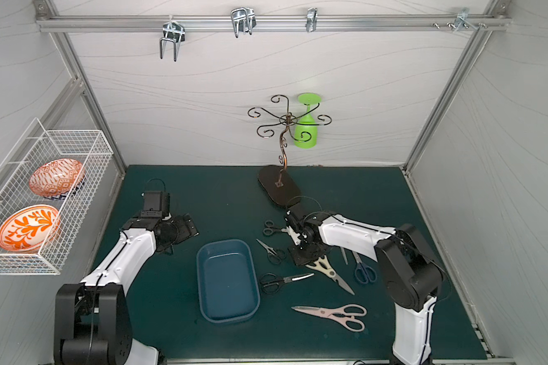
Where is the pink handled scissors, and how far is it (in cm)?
(353, 321), 84.6 cm
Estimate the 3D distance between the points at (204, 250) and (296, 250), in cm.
27.8
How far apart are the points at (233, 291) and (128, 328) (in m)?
0.446
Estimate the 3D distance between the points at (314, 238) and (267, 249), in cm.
29.7
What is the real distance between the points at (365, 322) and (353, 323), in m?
0.037
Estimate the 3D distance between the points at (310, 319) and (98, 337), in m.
0.588
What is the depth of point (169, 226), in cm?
76.6
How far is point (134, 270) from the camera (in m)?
0.551
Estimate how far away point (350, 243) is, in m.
0.637
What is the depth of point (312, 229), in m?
0.725
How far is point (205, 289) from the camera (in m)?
0.904
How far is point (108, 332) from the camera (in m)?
0.436
